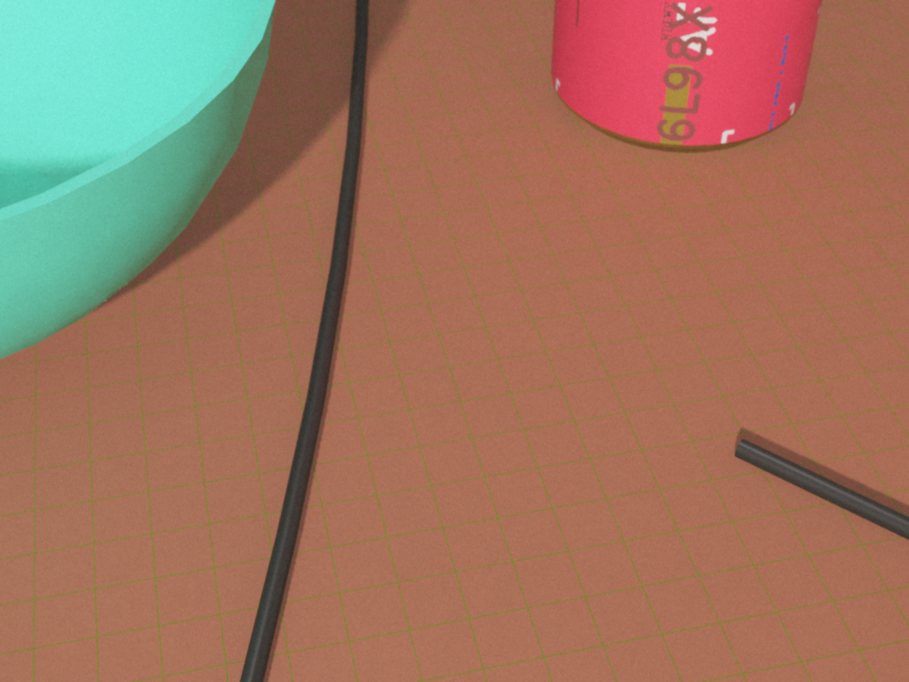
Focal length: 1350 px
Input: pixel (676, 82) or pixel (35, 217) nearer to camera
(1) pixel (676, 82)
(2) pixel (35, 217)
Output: (2) pixel (35, 217)
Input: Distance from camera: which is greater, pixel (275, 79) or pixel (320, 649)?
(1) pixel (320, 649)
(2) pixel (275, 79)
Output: (2) pixel (275, 79)
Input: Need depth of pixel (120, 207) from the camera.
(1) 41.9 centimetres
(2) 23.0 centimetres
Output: (2) 23.0 centimetres
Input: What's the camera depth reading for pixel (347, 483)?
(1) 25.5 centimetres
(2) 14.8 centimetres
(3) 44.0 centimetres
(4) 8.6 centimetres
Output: (1) 25.5 centimetres
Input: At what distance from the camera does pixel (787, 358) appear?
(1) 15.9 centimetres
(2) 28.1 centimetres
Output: (2) 28.1 centimetres
